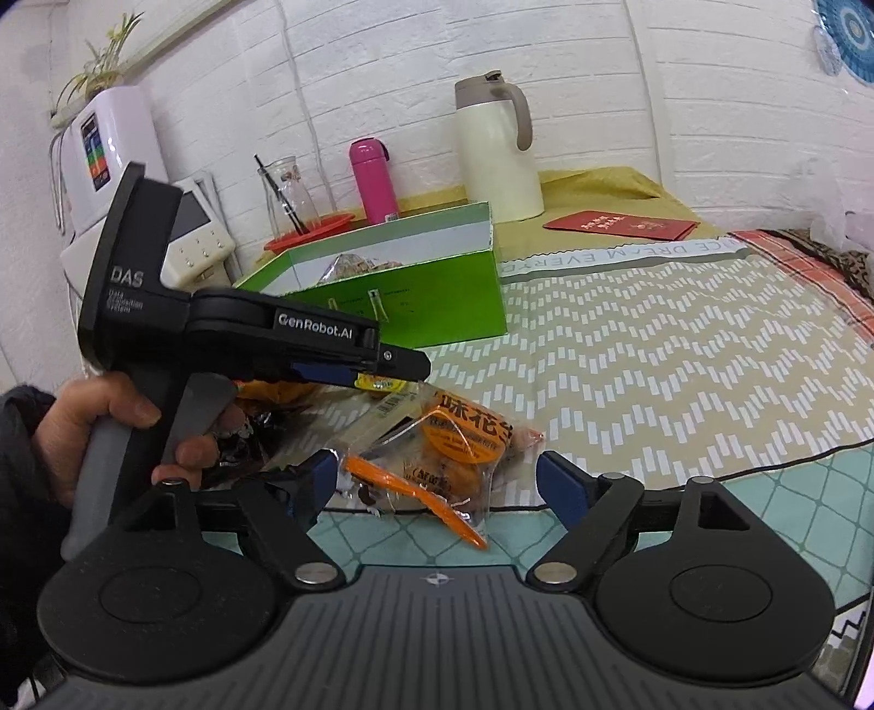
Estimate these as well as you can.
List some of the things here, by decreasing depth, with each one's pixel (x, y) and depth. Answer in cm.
1. glass cup: [291, 210], 68.8 cm
2. red plastic tray: [330, 225], 67.5 cm
3. pink bottle: [369, 157], 66.9 cm
4. white thermos jug: [494, 133], 58.5 cm
5. red booklet: [593, 222], 53.5 cm
6. clear snack bag: [345, 265], 35.9 cm
7. green box: [447, 289], 29.9 cm

